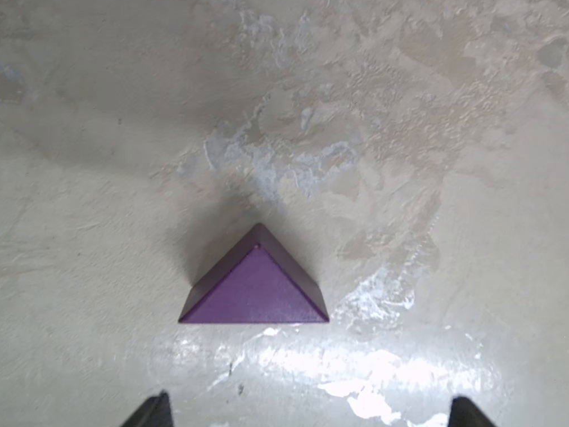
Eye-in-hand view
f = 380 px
Tell me the distance from the viewpoint to the purple wedge at (256,290). Use cm.
14.1

For alignment with the purple wedge at (256,290), is a left correction of the hand required? Write 1 for yes and 0 for no.
1

